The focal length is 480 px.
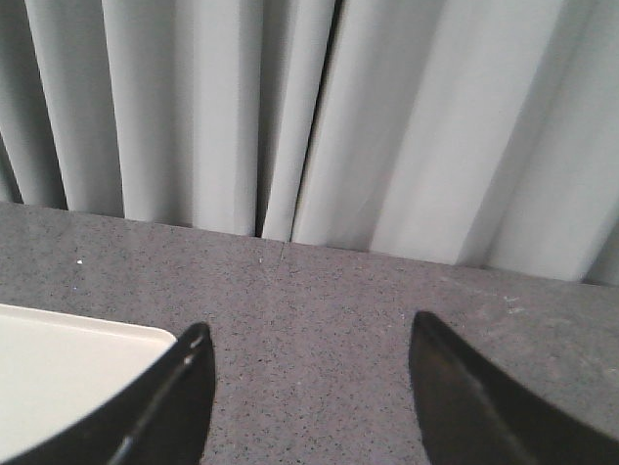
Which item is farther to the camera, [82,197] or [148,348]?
[82,197]

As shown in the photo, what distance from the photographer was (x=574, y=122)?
57.9 centimetres

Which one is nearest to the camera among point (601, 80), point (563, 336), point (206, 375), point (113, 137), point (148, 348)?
point (206, 375)

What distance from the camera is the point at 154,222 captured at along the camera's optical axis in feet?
2.27

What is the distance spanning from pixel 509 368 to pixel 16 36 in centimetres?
69.0

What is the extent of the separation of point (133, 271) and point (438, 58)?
0.44m

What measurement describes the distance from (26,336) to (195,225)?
0.27 meters

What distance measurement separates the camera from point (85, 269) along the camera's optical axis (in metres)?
0.59

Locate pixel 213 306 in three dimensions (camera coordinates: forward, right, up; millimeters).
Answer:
(562, -111, -86)

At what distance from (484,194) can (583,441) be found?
0.58 m

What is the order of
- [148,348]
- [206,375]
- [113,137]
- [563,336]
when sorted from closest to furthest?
1. [206,375]
2. [148,348]
3. [563,336]
4. [113,137]

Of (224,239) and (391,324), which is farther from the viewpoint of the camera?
(224,239)

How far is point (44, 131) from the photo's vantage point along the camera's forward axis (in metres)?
0.66

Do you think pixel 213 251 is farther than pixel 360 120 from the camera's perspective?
Yes

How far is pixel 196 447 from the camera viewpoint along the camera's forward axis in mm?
94

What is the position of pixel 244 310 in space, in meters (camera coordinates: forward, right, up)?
(0.563, -0.075, -0.091)

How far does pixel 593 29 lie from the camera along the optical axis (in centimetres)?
52.5

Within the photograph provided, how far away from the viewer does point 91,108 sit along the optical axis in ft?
2.05

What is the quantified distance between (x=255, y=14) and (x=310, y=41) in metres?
0.06

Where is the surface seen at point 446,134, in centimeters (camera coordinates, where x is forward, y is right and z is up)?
(59.0, 16.8, 12.0)

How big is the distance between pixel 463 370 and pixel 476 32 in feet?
1.71

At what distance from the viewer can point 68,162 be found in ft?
2.13

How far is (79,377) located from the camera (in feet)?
1.53
